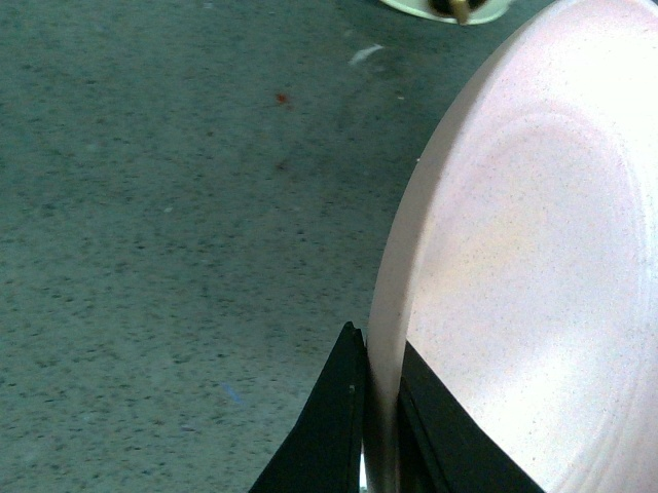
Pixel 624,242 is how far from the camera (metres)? 0.171
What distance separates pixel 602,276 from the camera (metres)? 0.164
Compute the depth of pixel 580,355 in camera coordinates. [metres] 0.160
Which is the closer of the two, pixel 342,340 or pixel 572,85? pixel 342,340
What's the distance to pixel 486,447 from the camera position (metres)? 0.063
